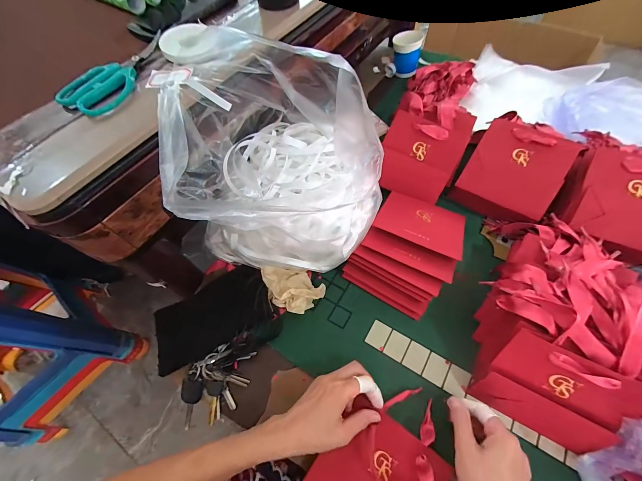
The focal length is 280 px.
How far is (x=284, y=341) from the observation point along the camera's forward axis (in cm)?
44.5

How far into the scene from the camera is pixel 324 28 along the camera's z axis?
0.460m

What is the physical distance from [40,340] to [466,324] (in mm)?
944

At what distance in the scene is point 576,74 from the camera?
0.543 metres

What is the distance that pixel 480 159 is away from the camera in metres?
0.489

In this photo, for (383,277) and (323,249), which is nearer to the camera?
(323,249)

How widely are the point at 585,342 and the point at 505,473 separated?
16.3 centimetres

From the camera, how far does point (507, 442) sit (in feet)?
0.966

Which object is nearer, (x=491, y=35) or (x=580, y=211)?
(x=580, y=211)

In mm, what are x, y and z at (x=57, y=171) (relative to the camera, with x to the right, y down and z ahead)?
(-280, -73, 297)

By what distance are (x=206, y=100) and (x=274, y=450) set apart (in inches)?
16.53

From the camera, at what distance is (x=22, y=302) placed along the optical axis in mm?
846

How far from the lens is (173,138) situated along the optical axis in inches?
11.80

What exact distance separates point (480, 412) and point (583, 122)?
23.79 inches

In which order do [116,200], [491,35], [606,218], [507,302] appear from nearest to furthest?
1. [116,200]
2. [507,302]
3. [606,218]
4. [491,35]

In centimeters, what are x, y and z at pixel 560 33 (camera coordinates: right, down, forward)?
(80.9, -70.1, 94.6)

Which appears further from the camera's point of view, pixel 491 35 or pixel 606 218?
pixel 491 35

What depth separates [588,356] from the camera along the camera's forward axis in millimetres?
303

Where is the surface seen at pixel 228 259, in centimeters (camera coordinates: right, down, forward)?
(-16.4, 3.4, 49.8)

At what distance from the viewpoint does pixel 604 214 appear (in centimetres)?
42.0

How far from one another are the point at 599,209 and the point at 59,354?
1.167m

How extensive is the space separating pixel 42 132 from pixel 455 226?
56.9 cm

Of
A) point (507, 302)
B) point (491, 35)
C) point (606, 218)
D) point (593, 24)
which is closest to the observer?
point (507, 302)
